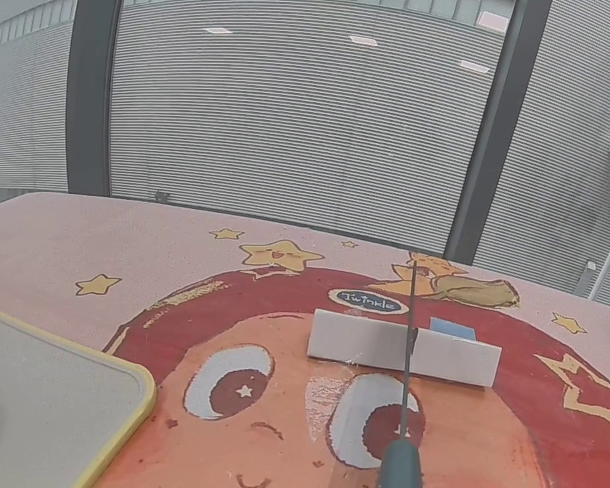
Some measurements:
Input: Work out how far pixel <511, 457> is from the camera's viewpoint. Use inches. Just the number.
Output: 5.0
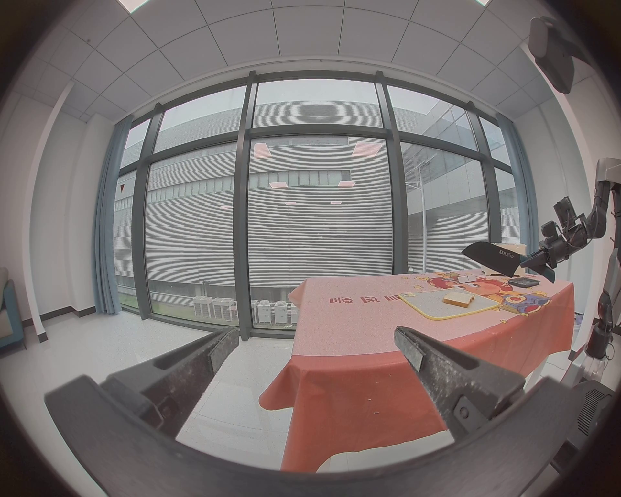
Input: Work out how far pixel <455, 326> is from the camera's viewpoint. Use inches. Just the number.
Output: 10.0
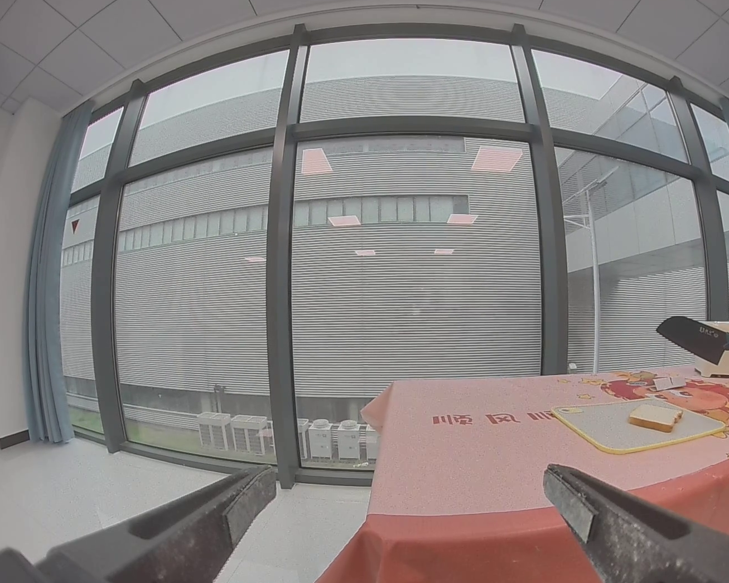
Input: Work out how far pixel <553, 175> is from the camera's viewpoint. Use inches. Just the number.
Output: 52.6
